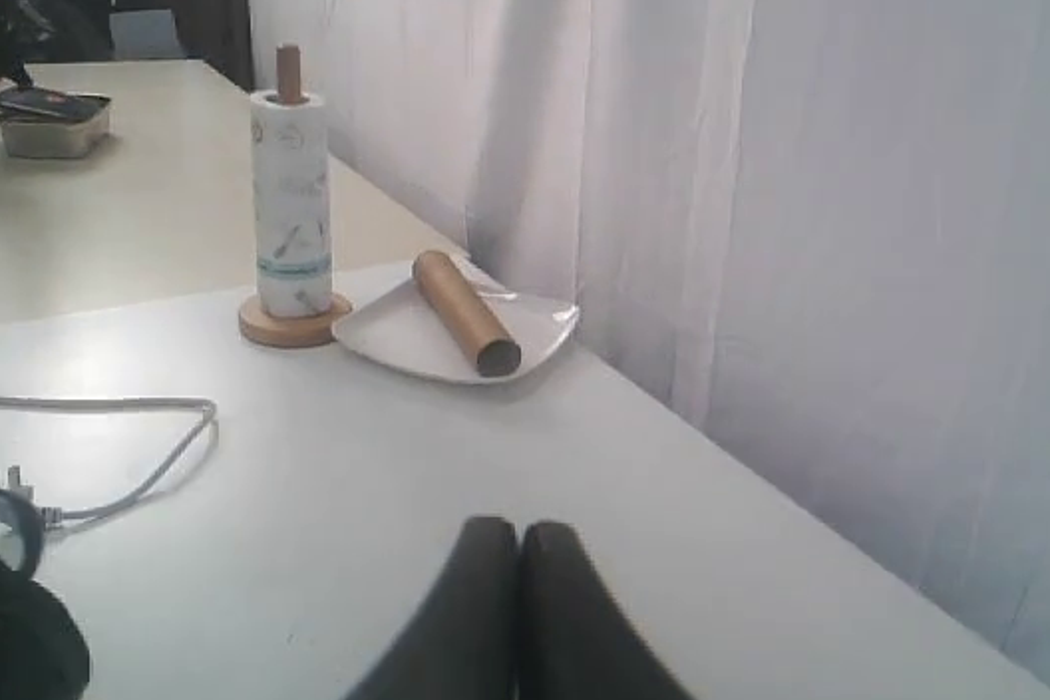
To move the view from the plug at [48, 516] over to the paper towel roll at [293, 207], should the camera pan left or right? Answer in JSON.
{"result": "right"}
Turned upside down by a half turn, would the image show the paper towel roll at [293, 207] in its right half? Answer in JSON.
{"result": "yes"}
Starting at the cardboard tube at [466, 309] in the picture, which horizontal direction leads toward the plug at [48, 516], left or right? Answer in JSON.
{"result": "left"}
